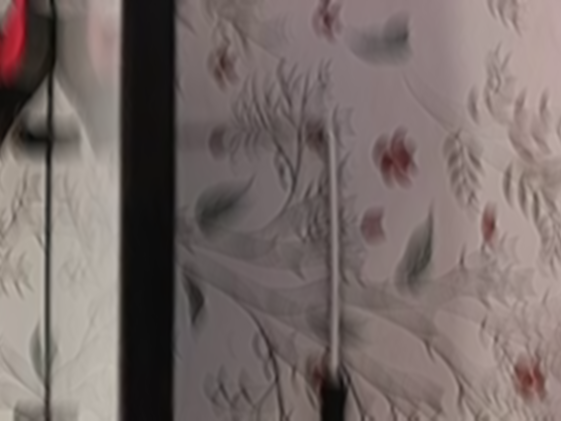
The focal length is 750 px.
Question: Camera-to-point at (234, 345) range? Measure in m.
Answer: 0.335 m.

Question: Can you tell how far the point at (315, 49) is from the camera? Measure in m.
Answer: 0.321 m.

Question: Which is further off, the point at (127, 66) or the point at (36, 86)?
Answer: The point at (36, 86).

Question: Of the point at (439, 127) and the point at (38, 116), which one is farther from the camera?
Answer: The point at (38, 116).

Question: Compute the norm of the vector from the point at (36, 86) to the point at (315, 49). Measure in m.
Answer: 0.121 m.

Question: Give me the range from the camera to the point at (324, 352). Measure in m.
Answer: 0.317 m.

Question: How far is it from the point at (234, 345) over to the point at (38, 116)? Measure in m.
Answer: 0.160 m.

